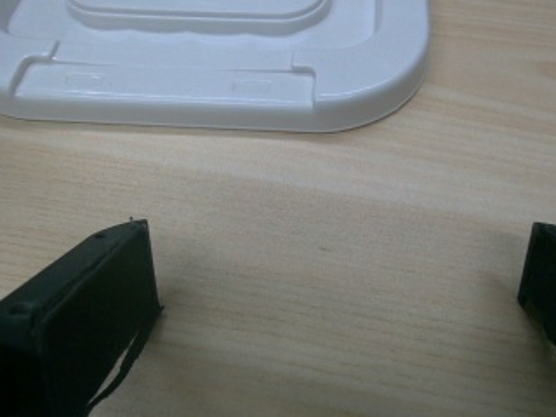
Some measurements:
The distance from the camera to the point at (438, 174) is 0.112 meters.
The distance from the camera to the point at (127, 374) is 0.092 meters.
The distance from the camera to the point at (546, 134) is 0.116 meters.
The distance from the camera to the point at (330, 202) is 0.110 meters.
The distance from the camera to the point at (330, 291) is 0.098 meters.
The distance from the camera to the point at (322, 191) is 0.112 meters.
